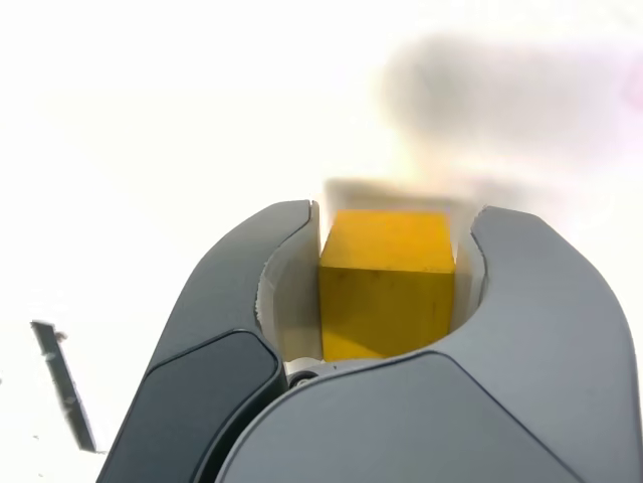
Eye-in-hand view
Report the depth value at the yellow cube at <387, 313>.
11.6 centimeters
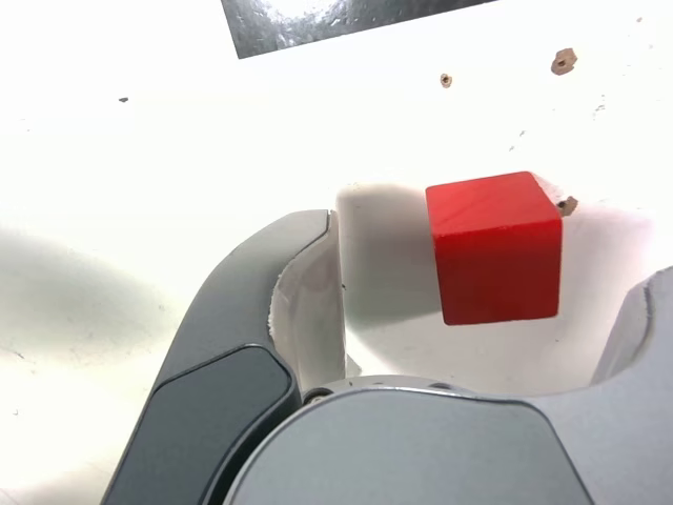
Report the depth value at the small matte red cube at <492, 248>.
13.2 centimeters
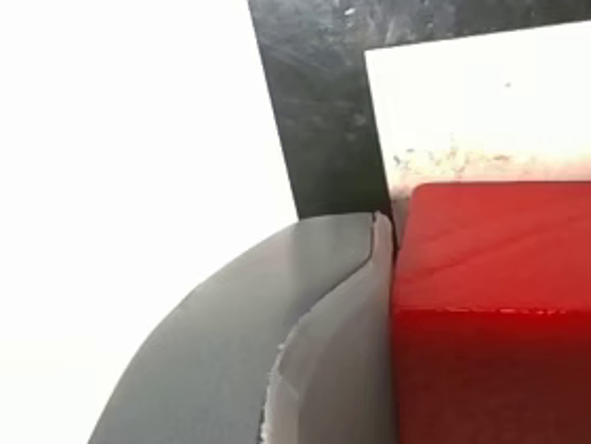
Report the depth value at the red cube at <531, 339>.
10.7 centimeters
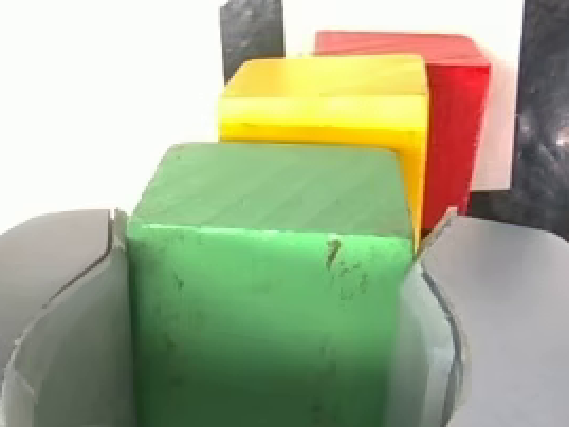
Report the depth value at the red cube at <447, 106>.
20.2 centimeters
